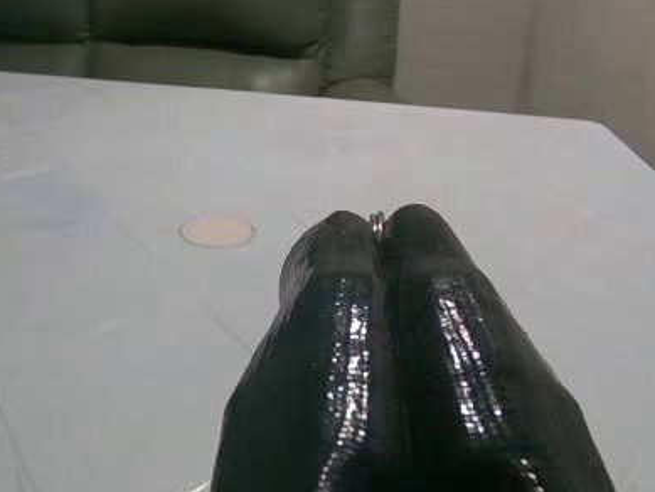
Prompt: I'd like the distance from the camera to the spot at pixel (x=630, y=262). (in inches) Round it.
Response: 18 inches

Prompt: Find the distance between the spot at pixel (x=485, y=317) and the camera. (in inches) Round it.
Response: 3 inches

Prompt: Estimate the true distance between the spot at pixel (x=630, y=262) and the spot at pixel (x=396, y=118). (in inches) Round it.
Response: 16 inches

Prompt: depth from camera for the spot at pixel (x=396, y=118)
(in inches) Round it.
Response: 32 inches

